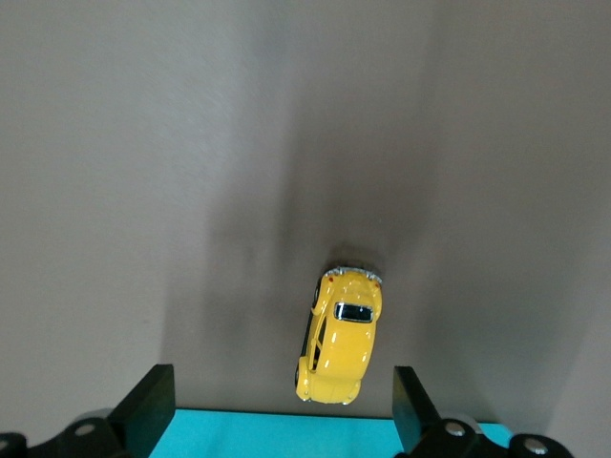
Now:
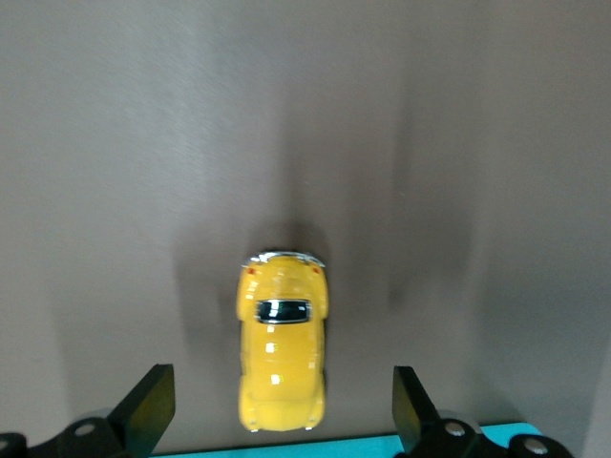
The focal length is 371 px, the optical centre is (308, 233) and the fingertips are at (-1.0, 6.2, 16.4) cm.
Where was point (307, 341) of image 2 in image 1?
[364, 337]
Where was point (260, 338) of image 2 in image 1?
[332, 330]
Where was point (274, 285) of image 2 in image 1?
[349, 293]
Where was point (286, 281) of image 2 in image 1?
[356, 290]
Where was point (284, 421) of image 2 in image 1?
[330, 395]
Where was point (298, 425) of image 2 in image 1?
[339, 400]
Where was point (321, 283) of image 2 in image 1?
[379, 296]
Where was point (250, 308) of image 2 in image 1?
[327, 307]
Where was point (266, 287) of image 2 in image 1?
[343, 293]
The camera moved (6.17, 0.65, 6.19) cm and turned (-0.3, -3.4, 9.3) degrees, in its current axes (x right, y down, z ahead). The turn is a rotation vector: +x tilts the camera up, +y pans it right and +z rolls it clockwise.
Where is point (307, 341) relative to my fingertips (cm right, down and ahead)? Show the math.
Same point in image 1: (364, 337)
Lens distortion: small
Without the rotation = (364, 337) rotated by (0.3, 3.4, -9.3) degrees = (403, 324)
Disparity in x = 403 - 307 = 96 px
Pixels from centre = 403 - 308 = 95 px
Depth = (focal length · move right - pixels from centre · move ahead) / disparity = (371 · 6.17 - 95 · 6.19) / 96 = (2289.07 - 588.05) / 96 = 1701.02 / 96 = 17.7 cm
Right of the camera = (x - centre x) · depth / focal length = (307 - 308) · 17.7 / 371 = 0.0 cm
Down from the camera = (y - centre y) · depth / focal length = (341 - 233) · 17.7 / 371 = 5.2 cm
From the fingertips = (right, down, depth) - fingertips = (0.0, 5.2, 17.7) - (-1.0, 6.2, 16.4) = (1.0, -1.0, 1.3) cm
If I closed now, would that point be between the fingertips? maybe
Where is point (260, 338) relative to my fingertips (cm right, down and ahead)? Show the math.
Same point in image 1: (332, 330)
Lens distortion: small
Without the rotation = (332, 330) rotated by (0.3, 3.4, -9.3) degrees = (369, 322)
Disparity in x = 369 - 260 = 109 px
Pixels from centre = 369 - 308 = 61 px
Depth = (focal length · move right - pixels from centre · move ahead) / disparity = (371 · 6.17 - 61 · 6.19) / 109 = (2289.07 - 377.59) / 109 = 1911.48 / 109 = 17.5 cm
Right of the camera = (x - centre x) · depth / focal length = (260 - 308) · 17.5 / 371 = -2.3 cm
Down from the camera = (y - centre y) · depth / focal length = (338 - 233) · 17.5 / 371 = 5.0 cm
From the fingertips = (right, down, depth) - fingertips = (-2.3, 5.0, 17.5) - (-1.0, 6.2, 16.4) = (-1.3, -1.2, 1.1) cm
If I closed now, would that point be between the fingertips? maybe
